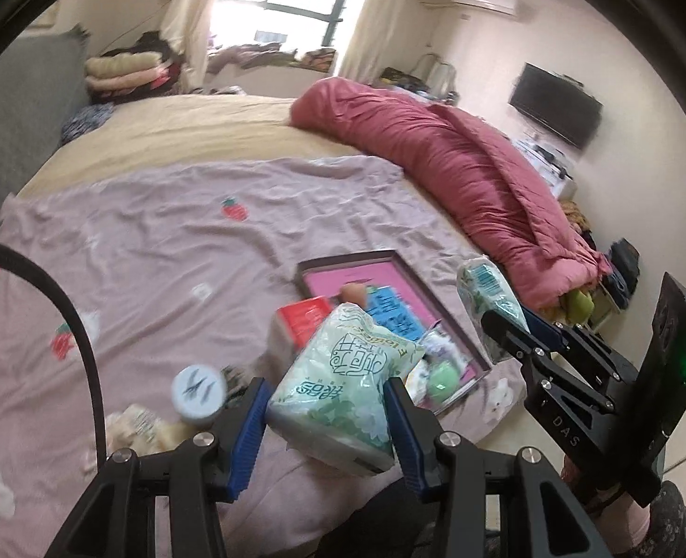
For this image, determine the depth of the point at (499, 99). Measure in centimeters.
205.8 centimeters.

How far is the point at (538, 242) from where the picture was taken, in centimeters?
61.0 centimeters.

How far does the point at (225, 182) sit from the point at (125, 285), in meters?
0.360 meters.

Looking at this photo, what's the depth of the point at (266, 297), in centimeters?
43.3 centimeters.

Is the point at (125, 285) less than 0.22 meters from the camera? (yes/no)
No.

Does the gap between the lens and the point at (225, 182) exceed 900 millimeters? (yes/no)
No.

